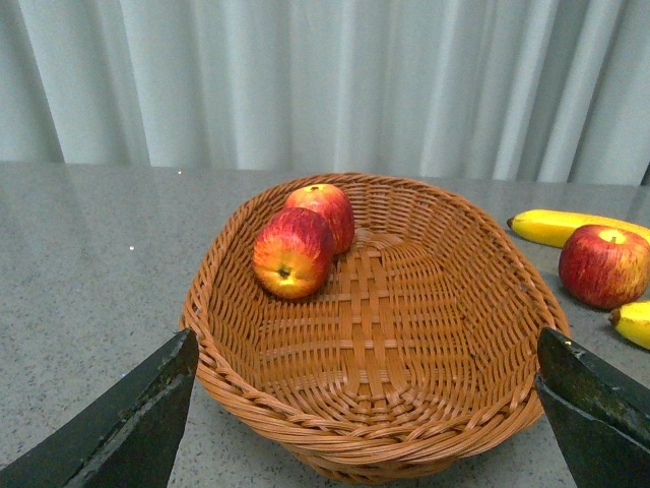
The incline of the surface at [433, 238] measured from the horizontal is 67 degrees.
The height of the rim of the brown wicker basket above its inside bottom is 5.8 cm.
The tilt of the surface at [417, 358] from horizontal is 6 degrees.
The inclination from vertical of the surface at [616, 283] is 6 degrees.
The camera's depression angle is 29 degrees.
